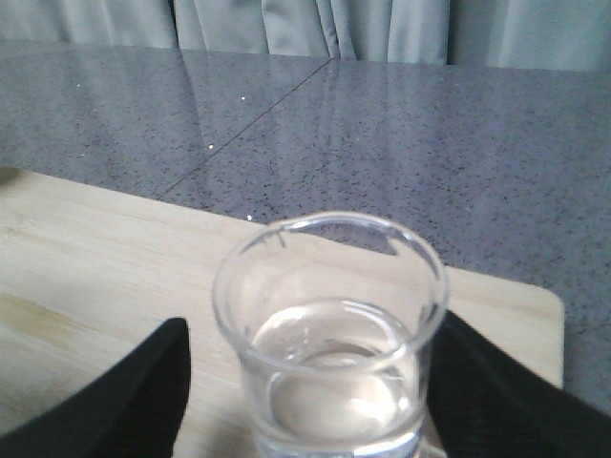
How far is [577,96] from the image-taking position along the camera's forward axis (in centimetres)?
38.1

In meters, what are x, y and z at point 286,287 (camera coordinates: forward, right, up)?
(0.117, -0.006, -0.017)

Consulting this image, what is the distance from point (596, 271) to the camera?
0.208 metres

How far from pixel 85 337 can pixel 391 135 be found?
244 mm

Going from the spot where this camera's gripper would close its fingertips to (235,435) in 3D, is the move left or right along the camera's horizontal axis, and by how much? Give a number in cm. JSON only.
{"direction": "left", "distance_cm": 2.1}

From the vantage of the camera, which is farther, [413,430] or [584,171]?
[584,171]

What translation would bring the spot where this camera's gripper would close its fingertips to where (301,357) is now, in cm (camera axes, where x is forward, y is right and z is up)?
(0.6, -0.3, -0.5)

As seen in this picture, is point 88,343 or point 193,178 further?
point 193,178

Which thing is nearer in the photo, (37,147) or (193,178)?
(193,178)

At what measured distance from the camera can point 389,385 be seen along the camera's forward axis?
0.333 ft

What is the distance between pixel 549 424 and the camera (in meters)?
0.068

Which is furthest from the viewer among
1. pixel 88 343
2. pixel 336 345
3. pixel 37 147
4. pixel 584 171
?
pixel 37 147

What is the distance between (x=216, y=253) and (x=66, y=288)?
0.060 meters

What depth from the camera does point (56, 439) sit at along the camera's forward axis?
67 mm

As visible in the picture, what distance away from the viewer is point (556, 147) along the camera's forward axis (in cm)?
30.9

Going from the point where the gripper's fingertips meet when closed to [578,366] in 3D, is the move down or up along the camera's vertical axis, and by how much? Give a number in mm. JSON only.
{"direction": "down", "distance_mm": 20}

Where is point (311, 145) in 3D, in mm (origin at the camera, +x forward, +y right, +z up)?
(335, 2, 53)

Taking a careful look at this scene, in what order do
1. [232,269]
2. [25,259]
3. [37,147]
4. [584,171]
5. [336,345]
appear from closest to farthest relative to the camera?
1. [232,269]
2. [336,345]
3. [25,259]
4. [584,171]
5. [37,147]

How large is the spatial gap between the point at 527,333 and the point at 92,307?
0.156 meters

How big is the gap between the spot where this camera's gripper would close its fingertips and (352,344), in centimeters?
1.5

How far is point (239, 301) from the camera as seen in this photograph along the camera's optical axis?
0.338ft

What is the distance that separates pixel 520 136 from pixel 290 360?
0.270 metres

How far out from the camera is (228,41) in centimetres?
55.6

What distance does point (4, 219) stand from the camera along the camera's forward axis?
0.235 meters

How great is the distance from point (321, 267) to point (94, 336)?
0.093 m

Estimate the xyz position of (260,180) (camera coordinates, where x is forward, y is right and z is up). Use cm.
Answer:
(29.4, -3.1, 2.4)

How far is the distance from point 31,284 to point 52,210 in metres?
0.060
